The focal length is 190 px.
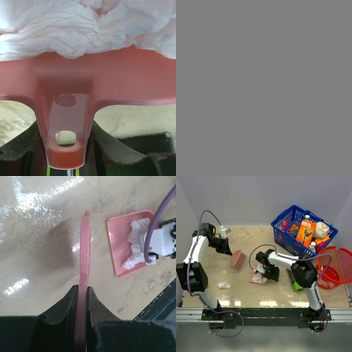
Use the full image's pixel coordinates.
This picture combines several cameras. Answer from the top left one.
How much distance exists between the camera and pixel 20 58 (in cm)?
8.0

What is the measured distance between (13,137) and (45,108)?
14.8cm

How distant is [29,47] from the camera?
0.244 ft

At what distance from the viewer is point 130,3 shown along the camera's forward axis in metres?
0.065

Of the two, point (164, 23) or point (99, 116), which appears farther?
point (99, 116)

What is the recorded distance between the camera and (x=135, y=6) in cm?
6.5

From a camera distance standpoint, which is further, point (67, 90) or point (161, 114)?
point (161, 114)

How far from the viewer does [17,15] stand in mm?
66

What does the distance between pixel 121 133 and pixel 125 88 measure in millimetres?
129

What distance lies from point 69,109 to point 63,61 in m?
0.028

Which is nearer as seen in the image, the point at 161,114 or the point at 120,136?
the point at 161,114

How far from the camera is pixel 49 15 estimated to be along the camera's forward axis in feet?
0.220

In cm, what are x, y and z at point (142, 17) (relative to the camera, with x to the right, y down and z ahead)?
(1.9, -2.4, 6.7)

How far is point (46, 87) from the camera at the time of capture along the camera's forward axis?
3.52 inches

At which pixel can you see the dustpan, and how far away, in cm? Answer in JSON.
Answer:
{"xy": [136, 80], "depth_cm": 8.1}

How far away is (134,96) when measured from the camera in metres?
0.078

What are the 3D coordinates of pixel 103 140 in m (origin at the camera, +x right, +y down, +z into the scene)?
(0.008, 0.027, 0.095)

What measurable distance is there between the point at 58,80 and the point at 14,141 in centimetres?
3.6
